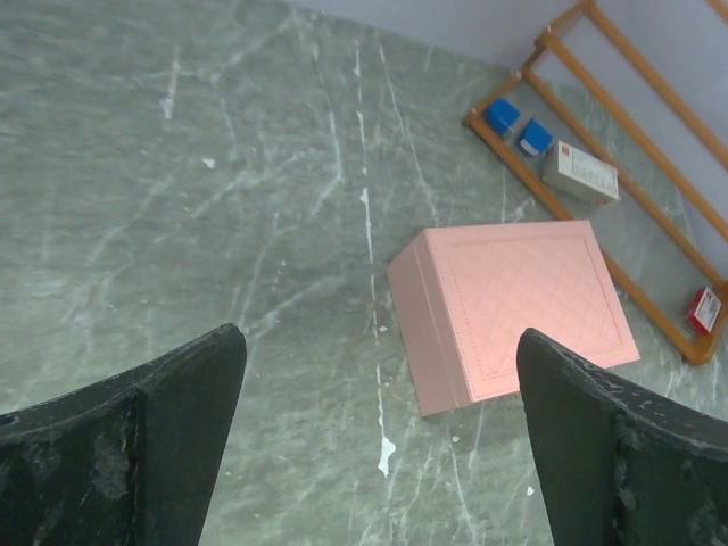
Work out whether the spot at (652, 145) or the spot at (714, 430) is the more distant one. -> the spot at (652, 145)
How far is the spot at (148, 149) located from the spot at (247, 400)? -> about 27.8 centimeters
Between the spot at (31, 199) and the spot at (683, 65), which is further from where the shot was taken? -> the spot at (683, 65)
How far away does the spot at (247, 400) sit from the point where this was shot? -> about 46.7 centimeters
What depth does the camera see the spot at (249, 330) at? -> about 49.1 centimeters
